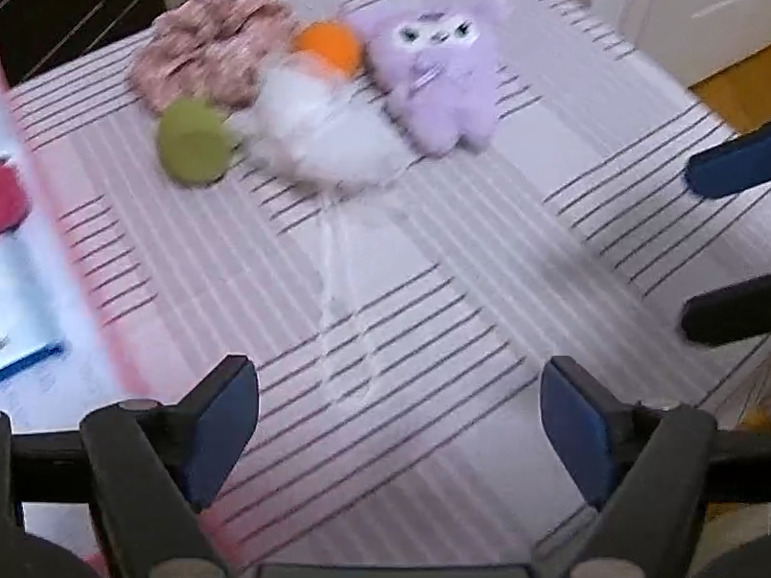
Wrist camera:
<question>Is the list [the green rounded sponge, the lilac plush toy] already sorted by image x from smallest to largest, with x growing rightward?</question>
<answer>Yes</answer>
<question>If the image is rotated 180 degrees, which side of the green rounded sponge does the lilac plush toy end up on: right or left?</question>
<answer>Left</answer>
